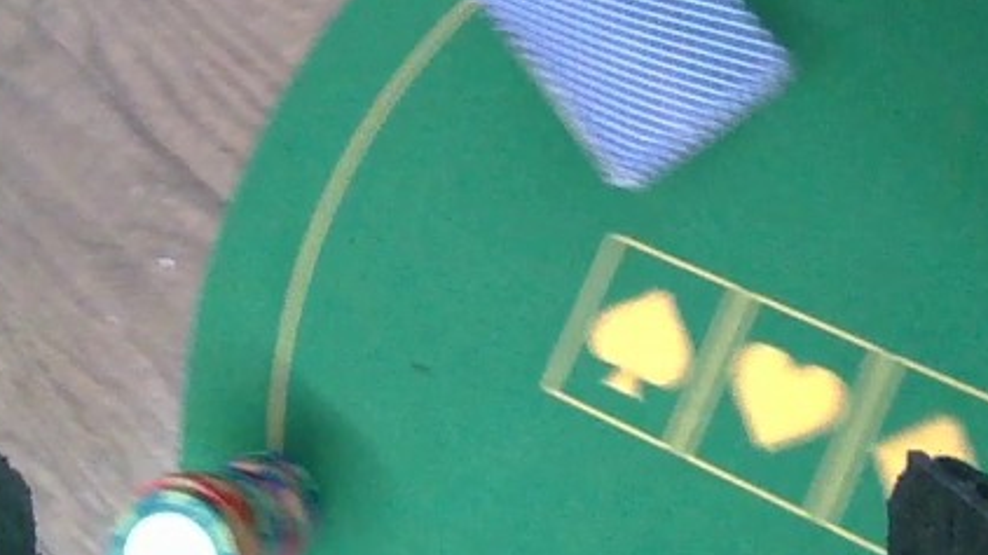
Along the tool axis, the blue-and-white diamond-backed card at (x=635, y=38) sits beyond the tool tip by 19.6 cm.
To bring the tool in line with the blue-and-white diamond-backed card at (x=635, y=38), nudge it right.
